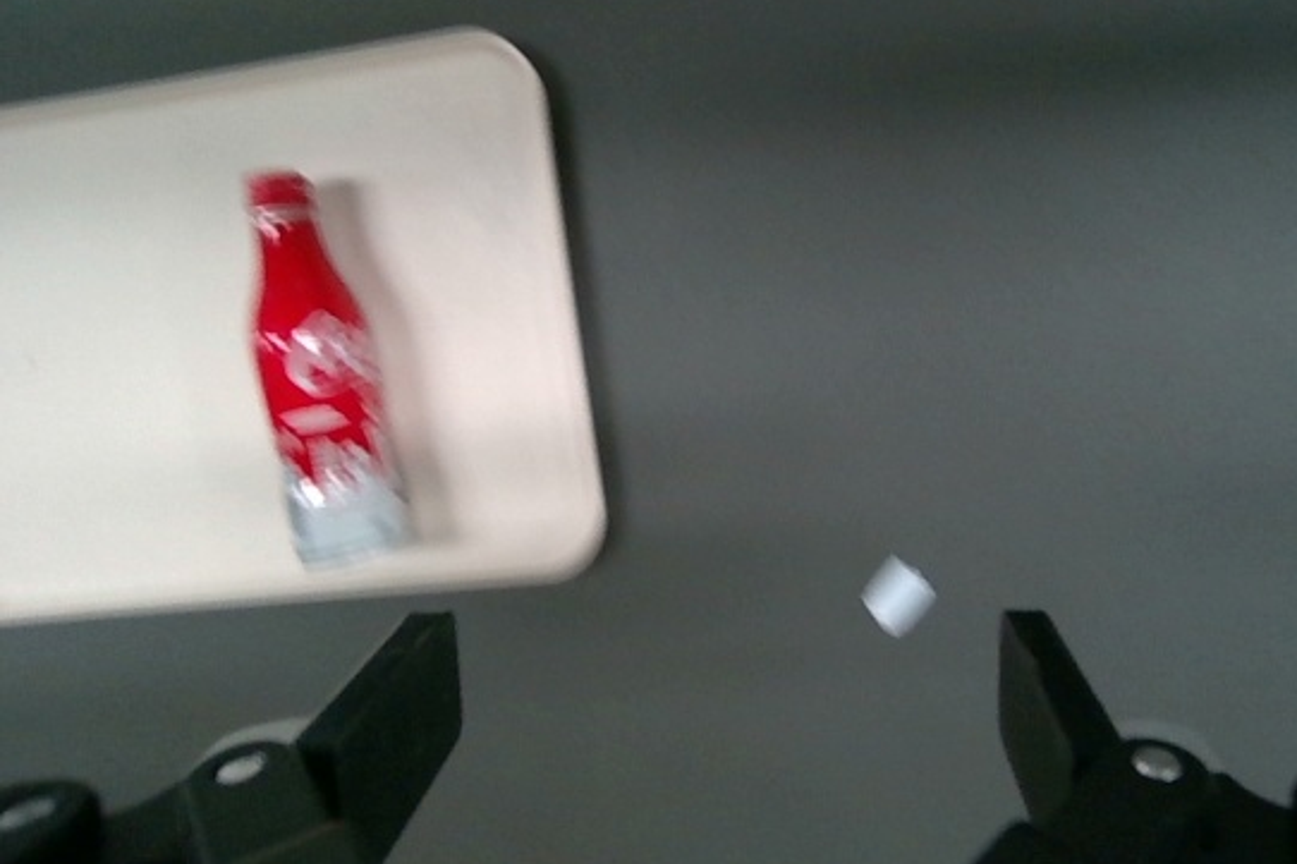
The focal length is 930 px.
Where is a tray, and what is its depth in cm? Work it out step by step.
Position in the image: (147, 216)
Endpoints: (266, 66), (307, 598)
Apparent span = sqrt((307 - 266)**2 + (598 - 66)**2) = 534 px
Actual span ~ 27.6 cm
Depth = focal length * actual span / apparent span = 930 * 27.6 / 534 = 48.1 cm
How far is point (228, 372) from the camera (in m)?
0.478
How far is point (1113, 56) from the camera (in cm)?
42.1
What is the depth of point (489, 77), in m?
0.453
